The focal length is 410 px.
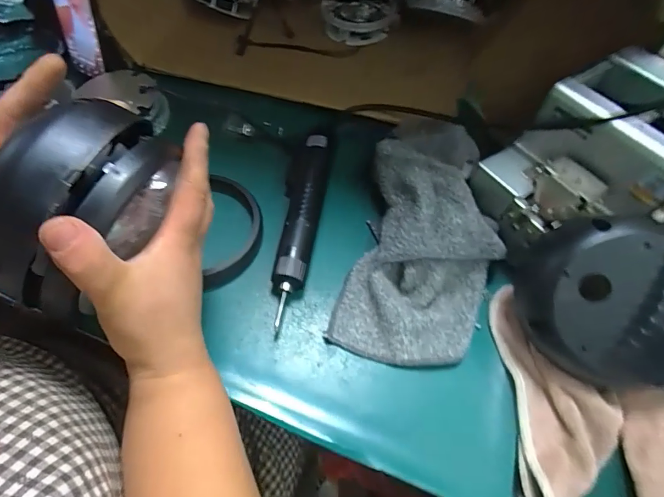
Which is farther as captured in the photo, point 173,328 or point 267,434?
point 267,434

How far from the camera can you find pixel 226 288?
1.294 feet

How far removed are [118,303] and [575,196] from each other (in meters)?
0.35

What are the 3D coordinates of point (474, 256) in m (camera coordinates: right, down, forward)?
(0.126, 0.006, 0.381)

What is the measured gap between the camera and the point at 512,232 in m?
0.40

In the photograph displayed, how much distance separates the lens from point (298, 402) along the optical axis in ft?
1.13

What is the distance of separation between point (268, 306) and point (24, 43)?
56.1 cm

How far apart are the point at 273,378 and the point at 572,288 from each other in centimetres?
24.5

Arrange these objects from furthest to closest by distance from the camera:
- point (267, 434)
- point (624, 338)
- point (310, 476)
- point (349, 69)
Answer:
point (310, 476)
point (349, 69)
point (267, 434)
point (624, 338)

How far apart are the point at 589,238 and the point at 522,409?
0.15 meters

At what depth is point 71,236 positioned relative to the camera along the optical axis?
18.5 centimetres

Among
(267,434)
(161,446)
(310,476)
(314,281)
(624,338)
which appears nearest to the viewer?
(161,446)

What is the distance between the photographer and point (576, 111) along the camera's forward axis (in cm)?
36.0

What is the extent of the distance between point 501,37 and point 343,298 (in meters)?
0.43

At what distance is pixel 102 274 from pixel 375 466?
0.25 m

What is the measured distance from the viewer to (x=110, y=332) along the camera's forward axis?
0.723ft

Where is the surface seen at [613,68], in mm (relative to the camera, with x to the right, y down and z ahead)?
(260, -168, 394)

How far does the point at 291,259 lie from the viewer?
14.76 inches

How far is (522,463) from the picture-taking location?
0.34m

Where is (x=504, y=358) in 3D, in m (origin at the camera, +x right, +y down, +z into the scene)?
(0.150, 0.096, 0.382)

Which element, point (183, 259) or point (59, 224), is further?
point (183, 259)

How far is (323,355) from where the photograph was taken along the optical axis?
0.37 m

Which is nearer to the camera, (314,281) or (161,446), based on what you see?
(161,446)
